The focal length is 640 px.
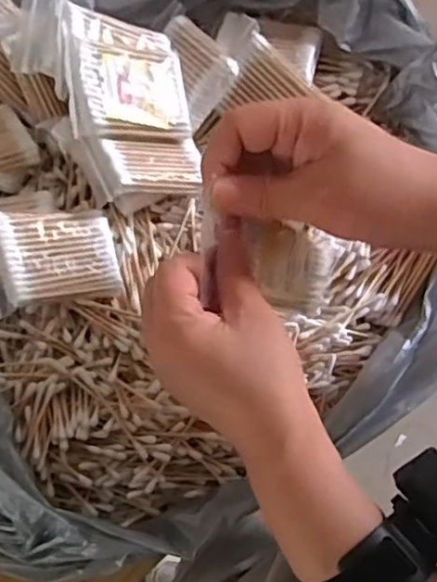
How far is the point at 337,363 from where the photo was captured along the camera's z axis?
0.465 m

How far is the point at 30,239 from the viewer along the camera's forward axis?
1.413ft

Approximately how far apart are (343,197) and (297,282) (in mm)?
82

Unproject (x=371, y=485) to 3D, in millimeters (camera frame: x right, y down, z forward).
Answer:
(231, 294, 913)

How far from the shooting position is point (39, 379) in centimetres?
43.4

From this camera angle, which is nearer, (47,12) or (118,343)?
(118,343)

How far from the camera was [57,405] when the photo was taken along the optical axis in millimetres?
434

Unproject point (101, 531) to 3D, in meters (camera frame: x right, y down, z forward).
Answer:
(-0.068, 0.139, 0.353)

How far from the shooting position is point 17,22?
49.0 centimetres

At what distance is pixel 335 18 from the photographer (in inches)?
20.21

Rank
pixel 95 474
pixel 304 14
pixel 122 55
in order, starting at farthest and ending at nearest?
pixel 304 14 > pixel 122 55 > pixel 95 474

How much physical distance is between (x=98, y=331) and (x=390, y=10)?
31.8 cm

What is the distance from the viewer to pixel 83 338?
0.447 m

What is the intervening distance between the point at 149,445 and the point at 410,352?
191 mm

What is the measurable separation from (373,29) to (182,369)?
1.056 ft

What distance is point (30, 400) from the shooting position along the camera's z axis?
0.428m

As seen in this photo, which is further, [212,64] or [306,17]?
[306,17]

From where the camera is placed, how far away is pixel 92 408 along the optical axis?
16.92 inches

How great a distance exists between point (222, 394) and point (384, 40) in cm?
31.7

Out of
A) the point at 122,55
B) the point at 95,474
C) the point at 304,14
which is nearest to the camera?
the point at 95,474

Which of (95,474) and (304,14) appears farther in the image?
(304,14)

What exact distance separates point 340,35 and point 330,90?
0.035m

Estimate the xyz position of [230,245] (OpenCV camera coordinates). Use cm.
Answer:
(0.8, -2.1, 36.7)
